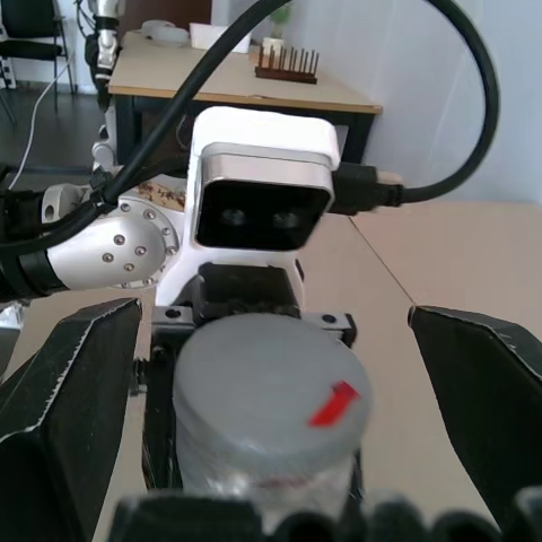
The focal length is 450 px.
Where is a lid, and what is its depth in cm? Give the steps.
Position in the image: (265, 390)
Endpoints: (174, 394), (368, 394)
Apparent size = 368 - 174 = 194 px
Actual size ≈ 4.2 cm
Distance from the camera = focal length · actual size / apparent size = 450 · 4.2 / 194 = 9.7 cm
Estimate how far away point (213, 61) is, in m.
0.131
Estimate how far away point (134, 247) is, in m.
0.227
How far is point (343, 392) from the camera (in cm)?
9.5
